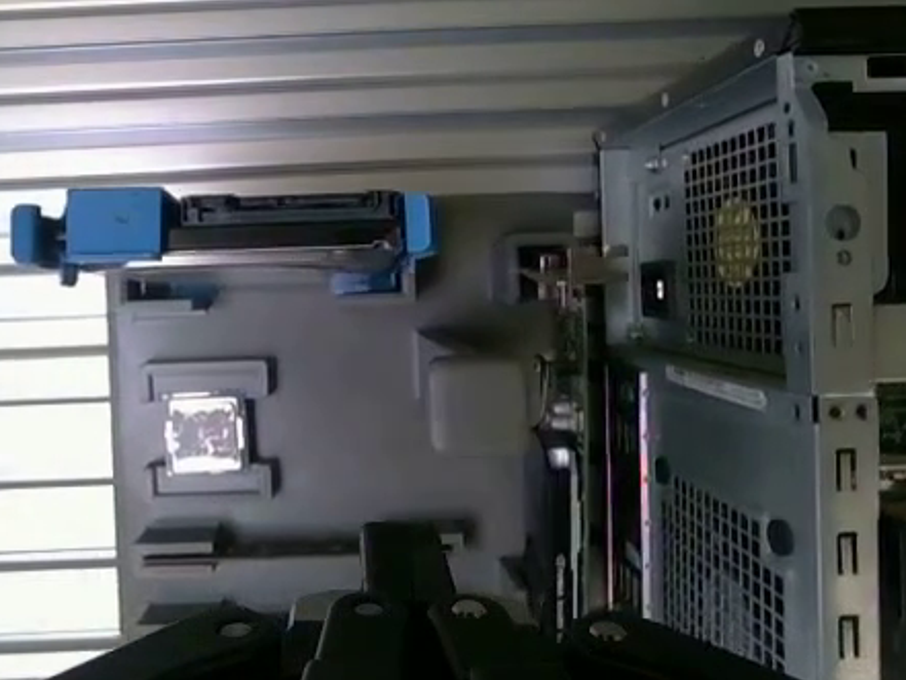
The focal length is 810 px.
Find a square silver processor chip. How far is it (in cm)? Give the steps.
Position in the image: (204, 424)
Edges: (165, 435), (245, 435)
Span in the image = 245 − 165 = 80 px
Actual span ≈ 3.5 cm
Depth = focal length × actual span ÷ span in the image = 810 × 3.5 ÷ 80 = 35.4 cm
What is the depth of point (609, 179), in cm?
37.1
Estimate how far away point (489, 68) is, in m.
0.379
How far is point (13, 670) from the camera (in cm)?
38.2
